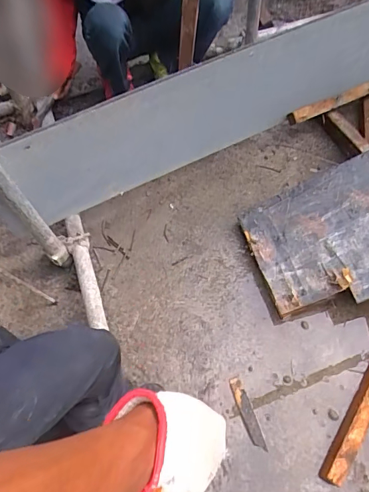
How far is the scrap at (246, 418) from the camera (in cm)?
110.6
